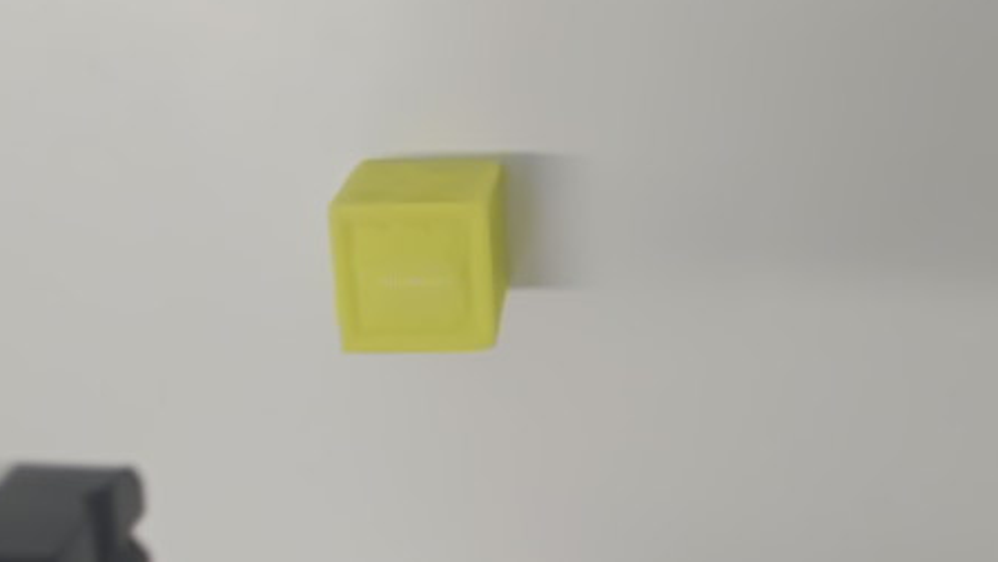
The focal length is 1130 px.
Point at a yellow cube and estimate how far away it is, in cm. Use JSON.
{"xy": [415, 224], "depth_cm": 37.7}
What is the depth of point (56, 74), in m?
0.420
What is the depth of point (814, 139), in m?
0.422
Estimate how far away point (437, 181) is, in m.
0.402
